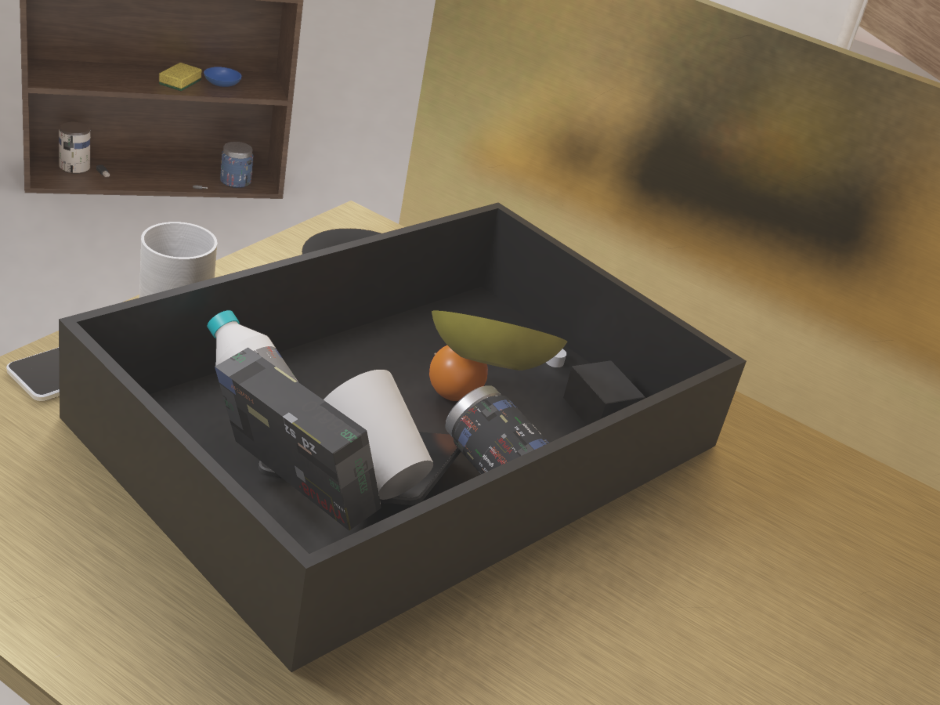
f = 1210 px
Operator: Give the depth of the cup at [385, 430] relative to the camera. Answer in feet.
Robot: roughly 3.7ft
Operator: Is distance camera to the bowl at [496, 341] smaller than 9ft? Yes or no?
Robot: yes
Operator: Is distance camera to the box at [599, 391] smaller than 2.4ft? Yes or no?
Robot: no
